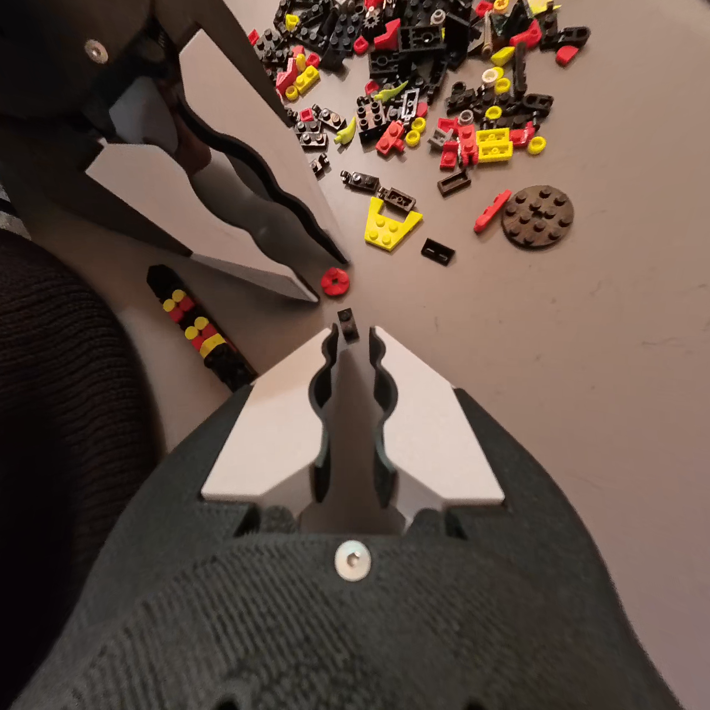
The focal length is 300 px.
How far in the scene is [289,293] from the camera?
158 mm

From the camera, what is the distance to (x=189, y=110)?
0.370 feet

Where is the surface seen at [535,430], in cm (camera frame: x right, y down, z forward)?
(8.5, 3.6, 14.0)

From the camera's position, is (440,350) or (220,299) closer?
(440,350)

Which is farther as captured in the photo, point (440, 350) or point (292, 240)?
point (292, 240)

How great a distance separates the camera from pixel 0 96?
0.295 feet

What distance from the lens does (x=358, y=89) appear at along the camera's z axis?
182mm

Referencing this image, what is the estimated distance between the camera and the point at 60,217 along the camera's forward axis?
0.721ft

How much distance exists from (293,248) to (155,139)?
0.076 m

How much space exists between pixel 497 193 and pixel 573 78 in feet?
0.234

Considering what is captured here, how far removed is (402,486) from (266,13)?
30.5 centimetres

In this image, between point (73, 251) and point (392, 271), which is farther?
point (73, 251)

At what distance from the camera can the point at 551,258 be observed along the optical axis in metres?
0.148

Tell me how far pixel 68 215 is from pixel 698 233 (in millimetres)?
379

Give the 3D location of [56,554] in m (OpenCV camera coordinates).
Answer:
(-0.141, 0.094, 0.140)

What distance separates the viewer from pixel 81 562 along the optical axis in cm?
14.3

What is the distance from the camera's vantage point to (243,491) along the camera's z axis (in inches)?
2.53
